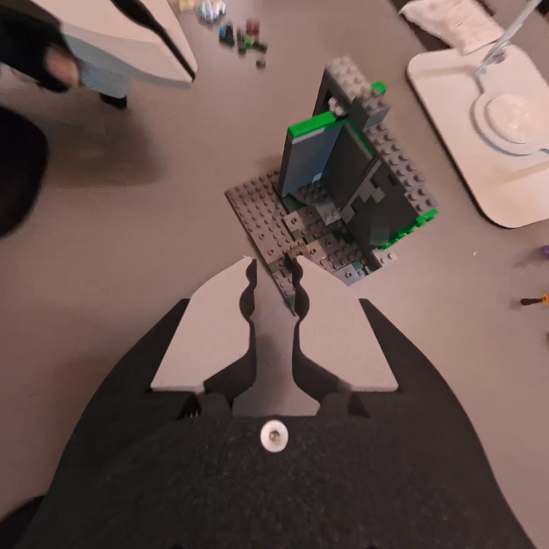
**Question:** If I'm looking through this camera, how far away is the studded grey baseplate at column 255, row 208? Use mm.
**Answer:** Approximately 207 mm.

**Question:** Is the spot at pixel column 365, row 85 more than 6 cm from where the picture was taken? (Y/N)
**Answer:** Y

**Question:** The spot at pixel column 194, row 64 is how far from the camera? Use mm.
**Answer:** 133 mm from the camera.

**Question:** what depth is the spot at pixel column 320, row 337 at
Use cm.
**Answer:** Looks like 7.7 cm.

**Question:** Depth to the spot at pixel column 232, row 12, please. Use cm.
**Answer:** Around 26.7 cm.

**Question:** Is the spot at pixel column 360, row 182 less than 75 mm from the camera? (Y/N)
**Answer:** N

